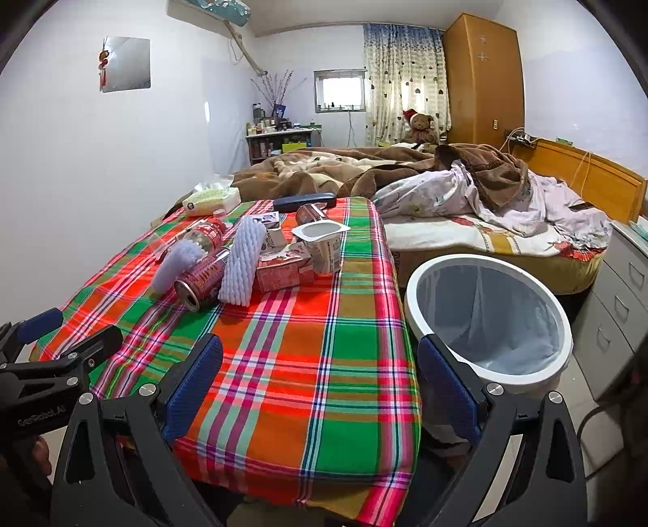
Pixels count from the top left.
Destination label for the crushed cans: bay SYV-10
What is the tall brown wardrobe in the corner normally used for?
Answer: A wardrobe is normally used for storing clothes.
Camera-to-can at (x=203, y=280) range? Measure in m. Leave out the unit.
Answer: 0.268
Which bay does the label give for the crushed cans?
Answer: The label gives bay SYV-10 for the crushed cans.
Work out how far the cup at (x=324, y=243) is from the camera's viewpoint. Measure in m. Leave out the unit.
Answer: 0.305
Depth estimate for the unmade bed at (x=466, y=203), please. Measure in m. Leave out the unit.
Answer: 0.796
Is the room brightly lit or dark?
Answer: The room is brightly lit.
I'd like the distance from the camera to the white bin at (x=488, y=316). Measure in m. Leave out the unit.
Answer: 0.334
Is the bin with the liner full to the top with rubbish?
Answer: No, the lined bin looks empty.
